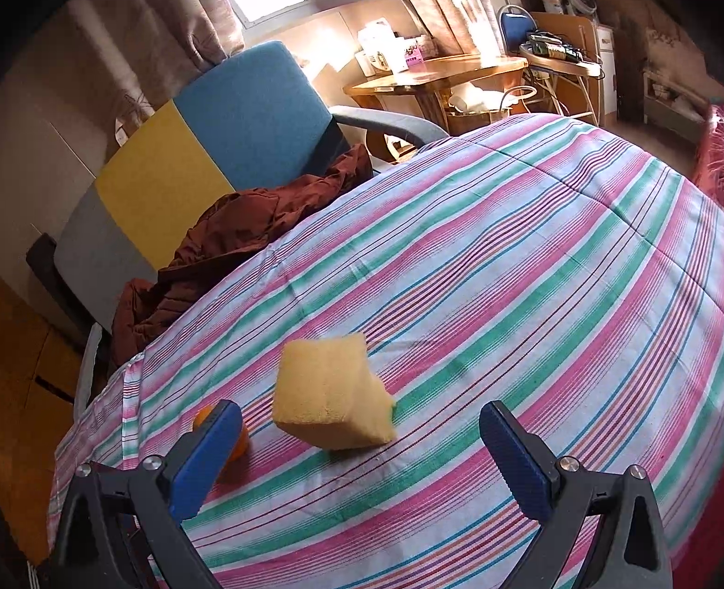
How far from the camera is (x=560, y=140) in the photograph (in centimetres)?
30.2

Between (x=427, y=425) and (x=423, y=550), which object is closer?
(x=423, y=550)

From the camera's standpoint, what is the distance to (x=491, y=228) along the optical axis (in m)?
0.250

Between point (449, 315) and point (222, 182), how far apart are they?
792 millimetres

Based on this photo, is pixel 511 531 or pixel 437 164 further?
pixel 437 164

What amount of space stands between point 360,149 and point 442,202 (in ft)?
0.978

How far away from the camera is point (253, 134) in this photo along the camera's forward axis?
2.303ft

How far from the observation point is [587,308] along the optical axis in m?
0.170

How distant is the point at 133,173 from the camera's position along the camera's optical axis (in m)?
0.608

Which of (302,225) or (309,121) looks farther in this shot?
(309,121)

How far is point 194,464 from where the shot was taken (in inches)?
2.54

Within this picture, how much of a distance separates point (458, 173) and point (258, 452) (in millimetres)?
374

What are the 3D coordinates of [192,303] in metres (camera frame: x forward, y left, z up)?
(0.455, 0.309, -0.011)

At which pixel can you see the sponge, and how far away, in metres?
[331, 395], 0.133 metres

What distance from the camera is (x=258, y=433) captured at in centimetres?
21.4

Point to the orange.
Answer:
(200, 417)

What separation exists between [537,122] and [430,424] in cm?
49.0

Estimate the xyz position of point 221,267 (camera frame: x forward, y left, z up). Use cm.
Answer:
(42.3, 22.6, 4.7)

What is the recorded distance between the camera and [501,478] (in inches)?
5.13
